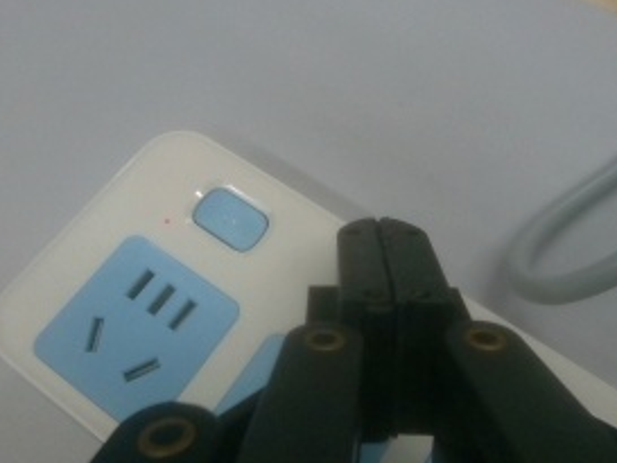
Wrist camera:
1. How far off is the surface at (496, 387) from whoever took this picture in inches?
2.4
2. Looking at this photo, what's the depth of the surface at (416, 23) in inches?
7.3
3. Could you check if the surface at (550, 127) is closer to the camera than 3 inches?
no
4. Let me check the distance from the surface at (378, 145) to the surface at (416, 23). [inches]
2.3
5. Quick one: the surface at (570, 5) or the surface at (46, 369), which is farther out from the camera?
surface at (570, 5)
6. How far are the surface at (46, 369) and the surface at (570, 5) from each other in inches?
8.5
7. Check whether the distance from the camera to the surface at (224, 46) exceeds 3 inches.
yes
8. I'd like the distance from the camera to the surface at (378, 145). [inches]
6.5
